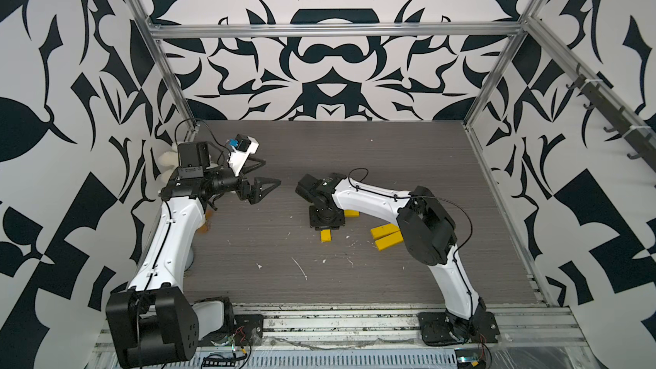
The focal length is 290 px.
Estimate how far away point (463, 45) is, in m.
1.010
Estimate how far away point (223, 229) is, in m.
0.936
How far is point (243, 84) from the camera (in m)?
1.125
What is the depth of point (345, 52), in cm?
102.9
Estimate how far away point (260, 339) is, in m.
0.735
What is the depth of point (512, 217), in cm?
101.9
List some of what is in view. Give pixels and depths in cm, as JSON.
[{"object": "aluminium horizontal frame bar", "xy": [214, 29], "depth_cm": 94.9}, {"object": "aluminium rail front", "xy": [532, 329], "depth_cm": 77.4}]
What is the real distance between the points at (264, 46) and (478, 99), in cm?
85.5
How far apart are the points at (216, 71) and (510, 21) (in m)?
1.010
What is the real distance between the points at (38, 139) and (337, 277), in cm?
77.0
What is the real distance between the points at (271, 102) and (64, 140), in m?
0.685
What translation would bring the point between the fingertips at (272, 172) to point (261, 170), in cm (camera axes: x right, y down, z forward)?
-3.2, -0.3, 1.6
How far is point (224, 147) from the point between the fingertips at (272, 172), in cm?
15.8
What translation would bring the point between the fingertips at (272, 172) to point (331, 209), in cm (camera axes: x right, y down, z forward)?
15.1, 8.6, -5.3
